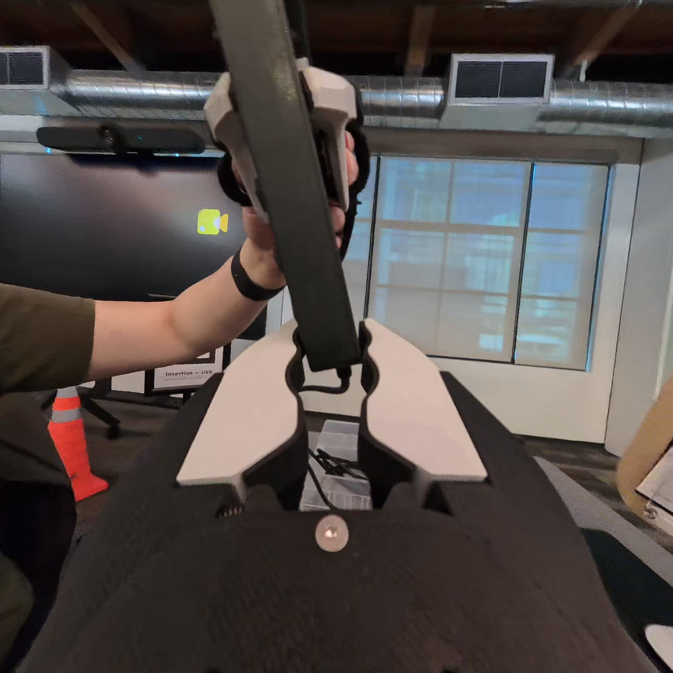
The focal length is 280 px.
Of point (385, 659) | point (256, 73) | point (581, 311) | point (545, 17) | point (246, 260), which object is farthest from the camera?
point (581, 311)

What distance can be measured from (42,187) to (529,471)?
2464mm

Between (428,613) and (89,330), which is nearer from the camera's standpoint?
(428,613)

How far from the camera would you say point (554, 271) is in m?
2.88

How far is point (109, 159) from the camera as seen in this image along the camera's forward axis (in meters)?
1.57

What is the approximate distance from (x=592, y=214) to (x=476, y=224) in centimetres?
112.4

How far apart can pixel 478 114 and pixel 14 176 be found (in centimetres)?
301.2

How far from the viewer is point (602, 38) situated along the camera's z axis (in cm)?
196.1

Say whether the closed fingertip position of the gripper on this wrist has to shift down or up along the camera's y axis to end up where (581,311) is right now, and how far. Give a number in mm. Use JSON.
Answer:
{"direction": "up", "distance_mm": 244}

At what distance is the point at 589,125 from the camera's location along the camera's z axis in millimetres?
2137

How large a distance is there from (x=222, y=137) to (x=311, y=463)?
46.5 centimetres

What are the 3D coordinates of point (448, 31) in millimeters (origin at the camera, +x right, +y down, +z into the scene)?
(905, -2456, 2275)

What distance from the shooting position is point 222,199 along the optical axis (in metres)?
1.52

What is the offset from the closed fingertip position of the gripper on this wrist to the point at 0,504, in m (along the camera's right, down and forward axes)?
(-0.563, 0.289, 0.329)

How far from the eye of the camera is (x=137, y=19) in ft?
7.49

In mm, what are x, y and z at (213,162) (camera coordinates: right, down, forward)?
(-664, -940, 1522)

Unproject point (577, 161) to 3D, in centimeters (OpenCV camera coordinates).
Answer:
(233.0, -169.2, 273.4)

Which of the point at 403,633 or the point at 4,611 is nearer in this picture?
the point at 403,633

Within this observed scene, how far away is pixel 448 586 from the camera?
0.04 meters

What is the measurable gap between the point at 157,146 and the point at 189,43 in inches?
78.05

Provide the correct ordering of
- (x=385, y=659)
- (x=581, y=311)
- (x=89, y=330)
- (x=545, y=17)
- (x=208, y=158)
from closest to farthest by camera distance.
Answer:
(x=385, y=659)
(x=89, y=330)
(x=208, y=158)
(x=545, y=17)
(x=581, y=311)

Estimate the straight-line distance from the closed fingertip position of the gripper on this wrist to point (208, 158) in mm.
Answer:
1812

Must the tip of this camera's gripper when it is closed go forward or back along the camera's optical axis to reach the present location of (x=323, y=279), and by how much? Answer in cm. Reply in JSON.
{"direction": "back", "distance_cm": 4.3}

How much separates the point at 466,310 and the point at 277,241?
318.2 cm

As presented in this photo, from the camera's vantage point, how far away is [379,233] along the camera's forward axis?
3.00m

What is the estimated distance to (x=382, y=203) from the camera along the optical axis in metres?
2.98

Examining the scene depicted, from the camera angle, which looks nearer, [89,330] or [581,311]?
[89,330]
